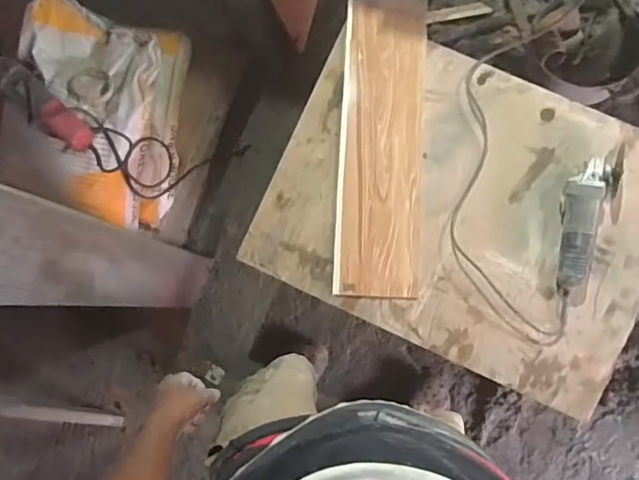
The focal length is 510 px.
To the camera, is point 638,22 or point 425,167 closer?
point 425,167

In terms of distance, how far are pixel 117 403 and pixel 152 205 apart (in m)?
0.62

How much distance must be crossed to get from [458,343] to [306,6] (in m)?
1.04

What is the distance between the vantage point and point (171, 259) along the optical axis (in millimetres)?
1253

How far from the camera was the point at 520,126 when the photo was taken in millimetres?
1116

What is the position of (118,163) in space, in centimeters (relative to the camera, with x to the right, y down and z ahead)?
(-50.3, -18.6, 129.8)

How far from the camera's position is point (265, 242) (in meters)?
1.11

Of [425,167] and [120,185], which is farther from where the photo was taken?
[120,185]

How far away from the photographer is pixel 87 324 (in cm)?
158.5

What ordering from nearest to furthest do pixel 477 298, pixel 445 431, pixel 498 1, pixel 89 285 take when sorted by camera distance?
pixel 445 431
pixel 89 285
pixel 477 298
pixel 498 1

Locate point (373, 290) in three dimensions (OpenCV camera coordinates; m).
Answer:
(0.114, 0.108, 1.069)

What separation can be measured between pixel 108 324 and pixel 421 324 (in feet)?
3.38

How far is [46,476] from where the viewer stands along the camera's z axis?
59.31 inches

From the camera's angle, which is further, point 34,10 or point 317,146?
point 34,10

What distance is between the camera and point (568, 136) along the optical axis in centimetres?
109.3

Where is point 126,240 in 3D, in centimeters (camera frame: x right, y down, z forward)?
(-36.1, 0.3, 95.6)

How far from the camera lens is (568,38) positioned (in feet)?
4.65

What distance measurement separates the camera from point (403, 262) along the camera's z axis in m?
1.08

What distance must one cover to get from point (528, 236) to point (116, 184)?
1001mm

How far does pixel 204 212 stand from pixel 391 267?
724mm

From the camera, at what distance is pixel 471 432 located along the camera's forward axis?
1.39 m

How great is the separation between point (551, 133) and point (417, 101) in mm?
287

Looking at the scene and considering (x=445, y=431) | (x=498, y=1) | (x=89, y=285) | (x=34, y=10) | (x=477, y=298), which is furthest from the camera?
(x=498, y=1)
